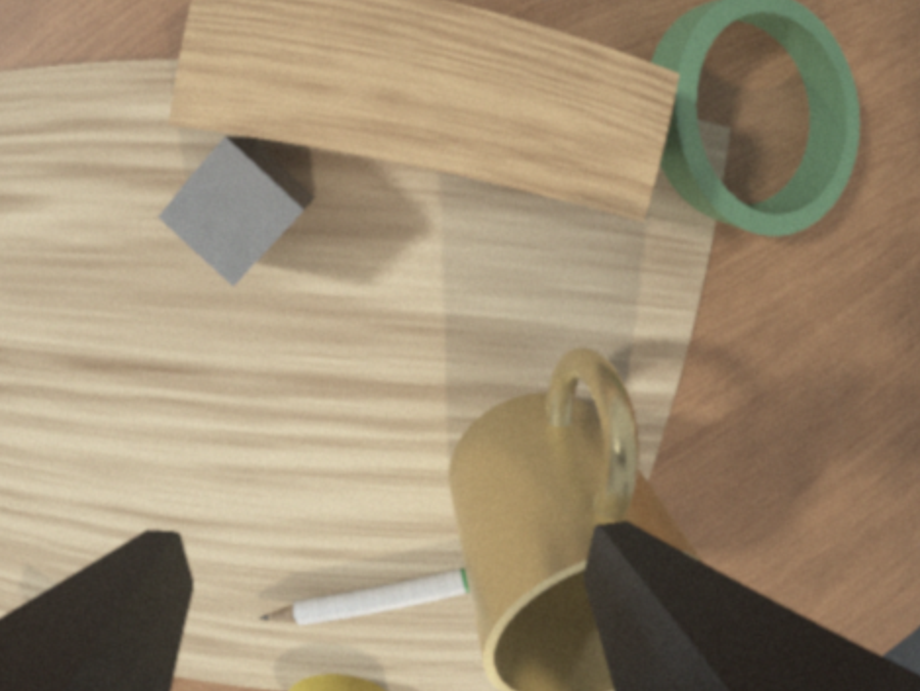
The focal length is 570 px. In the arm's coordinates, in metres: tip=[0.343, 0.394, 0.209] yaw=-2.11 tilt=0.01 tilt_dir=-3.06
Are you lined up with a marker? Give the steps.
Marker: pixel (372, 599)
Where the gripper would land: (381, 301)
Offset right in the picture ≈ -0.006 m
Offset up in the picture ≈ -0.141 m
Picture right, in the arm's axes = (cos(yaw), sin(yaw)) = (cos(-2.11), sin(-2.11)) = (-0.513, -0.858)
Picture up, in the arm's axes = (-sin(yaw), cos(yaw)) = (0.858, -0.513)
Move = offset right × picture right + offset up × picture up = -0.006 × (-0.513, -0.858) + (-0.141) × (0.858, -0.513) = (-0.118, 0.077) m
Target = tip + move = (0.343, 0.394) + (-0.118, 0.077) = (0.225, 0.471) m
Distance to move = √((-0.118)² + 0.077²) = 0.141 m
Lined up (within 0.02 m)? 0.141 ≥ 0.02, so no
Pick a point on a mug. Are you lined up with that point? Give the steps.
Mug: pixel (547, 525)
Where the gripper would land: (381, 301)
Offset right in the picture ≈ 0.046 m
Offset up in the picture ≈ -0.044 m
Picture right, in the arm's axes = (cos(yaw), sin(yaw)) = (cos(-2.11), sin(-2.11)) = (-0.513, -0.858)
Picture up, in the arm's axes = (-sin(yaw), cos(yaw)) = (0.858, -0.513)
Move = offset right × picture right + offset up × picture up = 0.046 × (-0.513, -0.858) + (-0.044) × (0.858, -0.513) = (-0.061, -0.017) m
Target = tip + move = (0.343, 0.394) + (-0.061, -0.017) = (0.282, 0.377) m
Distance to move = √((-0.061)² + (-0.017)²) = 0.063 m
Lined up (within 0.02 m)? 0.063 ≥ 0.02, so no
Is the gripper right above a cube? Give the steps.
Cube: pixel (235, 206)
Where the gripper would land: (381, 301)
Offset right in the picture ≈ -0.043 m
Offset up in the picture ≈ 0.041 m
Picture right, in the arm's axes = (cos(yaw), sin(yaw)) = (cos(-2.11), sin(-2.11)) = (-0.513, -0.858)
Picture up, in the arm's axes = (-sin(yaw), cos(yaw)) = (0.858, -0.513)
Move = offset right × picture right + offset up × picture up = -0.043 × (-0.513, -0.858) + 0.041 × (0.858, -0.513) = (0.057, 0.016) m
Target = tip + move = (0.343, 0.394) + (0.057, 0.016) = (0.400, 0.410) m
Distance to move = √(0.057² + 0.016²) = 0.059 m
Lined up (within 0.02 m)? 0.059 ≥ 0.02, so no
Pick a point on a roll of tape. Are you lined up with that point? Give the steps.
Roll of tape: pixel (825, 112)
Where the gripper would land: (381, 301)
Offset right in the picture ≈ 0.182 m
Offset up in the picture ≈ 0.083 m
Picture right, in the arm's axes = (cos(yaw), sin(yaw)) = (cos(-2.11), sin(-2.11)) = (-0.513, -0.858)
Picture up, in the arm's axes = (-sin(yaw), cos(yaw)) = (0.858, -0.513)
Move = offset right × picture right + offset up × picture up = 0.182 × (-0.513, -0.858) + 0.083 × (0.858, -0.513) = (-0.022, -0.199) m
Target = tip + move = (0.343, 0.394) + (-0.022, -0.199) = (0.321, 0.195) m
Distance to move = √((-0.022)² + (-0.199)²) = 0.200 m
Lined up (within 0.02 m)? 0.200 ≥ 0.02, so no
